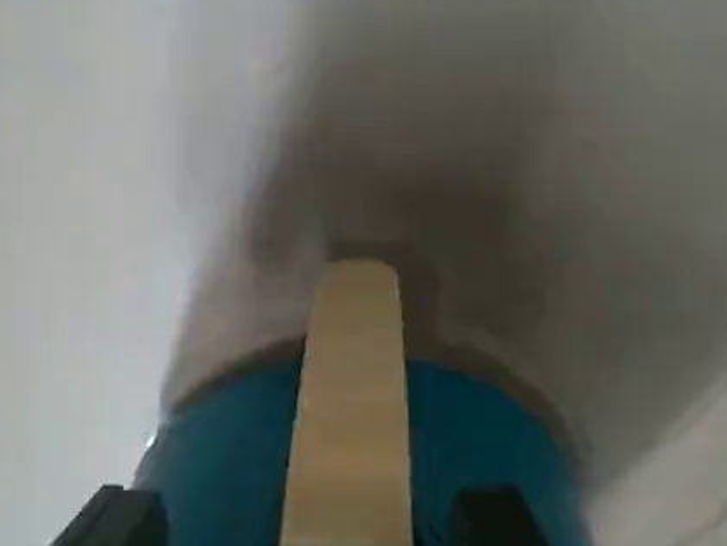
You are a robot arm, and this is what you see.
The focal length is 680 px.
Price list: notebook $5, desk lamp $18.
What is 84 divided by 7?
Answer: 12
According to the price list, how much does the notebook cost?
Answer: $5
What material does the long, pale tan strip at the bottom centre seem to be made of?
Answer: Wood
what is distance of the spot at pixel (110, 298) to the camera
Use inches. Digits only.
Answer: 11.6
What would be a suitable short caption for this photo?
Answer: Pale strip over a blue rounded object
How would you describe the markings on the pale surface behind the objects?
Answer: It has blurry, dark grey-brown shadows across it.
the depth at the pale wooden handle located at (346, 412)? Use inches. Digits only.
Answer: 7.9
